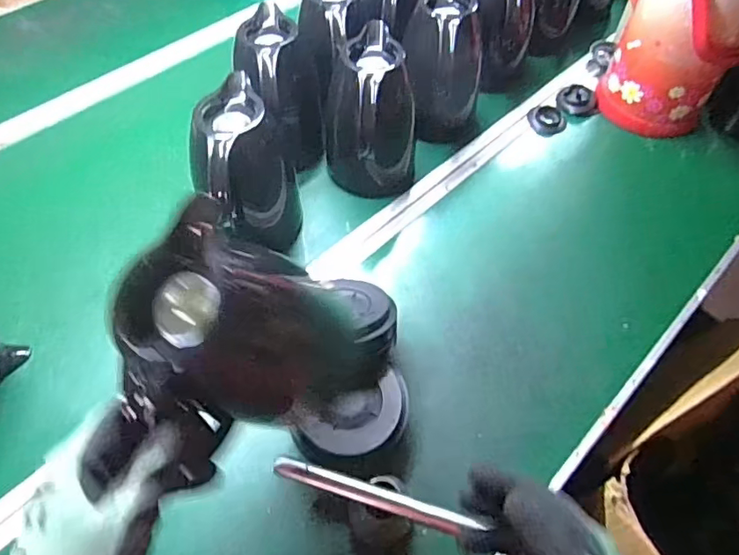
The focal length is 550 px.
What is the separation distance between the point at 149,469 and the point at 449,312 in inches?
16.55

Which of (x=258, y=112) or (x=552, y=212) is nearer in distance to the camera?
(x=258, y=112)

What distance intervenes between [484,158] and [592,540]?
0.563 m

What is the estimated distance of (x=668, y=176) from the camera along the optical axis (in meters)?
0.853

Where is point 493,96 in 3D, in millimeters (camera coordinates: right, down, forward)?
(197, -288, 845)

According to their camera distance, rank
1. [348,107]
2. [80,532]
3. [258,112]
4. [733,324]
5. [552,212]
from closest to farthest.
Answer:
1. [80,532]
2. [258,112]
3. [348,107]
4. [552,212]
5. [733,324]

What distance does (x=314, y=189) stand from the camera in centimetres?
79.6

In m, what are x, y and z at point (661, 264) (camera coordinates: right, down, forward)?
(0.385, -0.020, 0.732)

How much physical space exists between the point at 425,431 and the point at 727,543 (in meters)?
0.682

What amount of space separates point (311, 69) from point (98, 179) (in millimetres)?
355

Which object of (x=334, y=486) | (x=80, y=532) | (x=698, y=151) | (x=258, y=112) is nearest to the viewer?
(x=80, y=532)

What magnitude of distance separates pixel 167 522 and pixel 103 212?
0.437m

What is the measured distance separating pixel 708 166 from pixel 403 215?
1.659ft

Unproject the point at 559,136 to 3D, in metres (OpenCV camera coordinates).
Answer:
(0.296, -0.222, 0.843)

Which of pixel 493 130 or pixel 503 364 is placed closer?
pixel 503 364

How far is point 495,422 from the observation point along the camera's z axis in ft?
1.937

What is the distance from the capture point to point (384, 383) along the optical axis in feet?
1.895

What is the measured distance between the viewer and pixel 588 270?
28.10 inches

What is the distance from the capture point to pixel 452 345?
2.080ft

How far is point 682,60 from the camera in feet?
2.342

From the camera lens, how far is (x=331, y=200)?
2.623ft

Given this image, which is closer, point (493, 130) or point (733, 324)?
point (493, 130)

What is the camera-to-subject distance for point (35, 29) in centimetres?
94.5
